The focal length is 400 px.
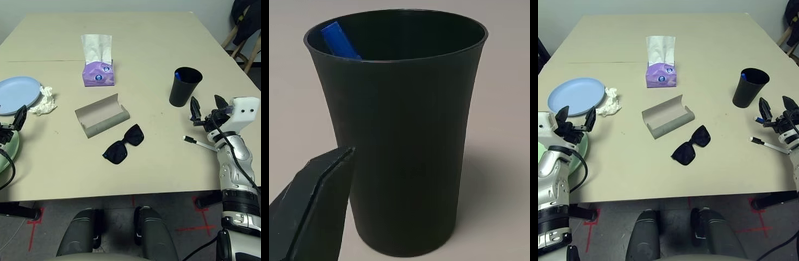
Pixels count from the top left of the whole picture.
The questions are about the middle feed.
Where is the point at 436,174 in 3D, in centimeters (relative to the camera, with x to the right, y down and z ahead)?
(1.8, 2.1, 19.2)

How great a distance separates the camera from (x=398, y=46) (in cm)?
22.0

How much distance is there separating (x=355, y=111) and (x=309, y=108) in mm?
218

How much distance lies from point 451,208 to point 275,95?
9.92 inches

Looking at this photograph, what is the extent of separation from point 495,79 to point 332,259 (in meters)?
0.349

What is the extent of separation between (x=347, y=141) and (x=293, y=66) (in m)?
0.317

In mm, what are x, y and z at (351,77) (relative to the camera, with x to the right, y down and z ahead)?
(-18, -21, 154)

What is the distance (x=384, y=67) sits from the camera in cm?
14.8

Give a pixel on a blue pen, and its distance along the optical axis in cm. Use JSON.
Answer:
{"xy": [340, 41], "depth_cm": 19.5}

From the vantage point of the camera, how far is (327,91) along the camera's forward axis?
17.2 centimetres

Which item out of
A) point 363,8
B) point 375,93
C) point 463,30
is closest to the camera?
point 375,93

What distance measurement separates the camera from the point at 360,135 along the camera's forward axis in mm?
174

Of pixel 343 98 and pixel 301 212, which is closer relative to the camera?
pixel 301 212

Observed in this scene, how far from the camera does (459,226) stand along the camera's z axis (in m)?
0.230

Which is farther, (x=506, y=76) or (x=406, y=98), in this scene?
(x=506, y=76)

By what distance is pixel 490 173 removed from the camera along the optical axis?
27.4cm

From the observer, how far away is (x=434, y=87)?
0.526ft

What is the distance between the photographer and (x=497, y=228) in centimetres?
22.8
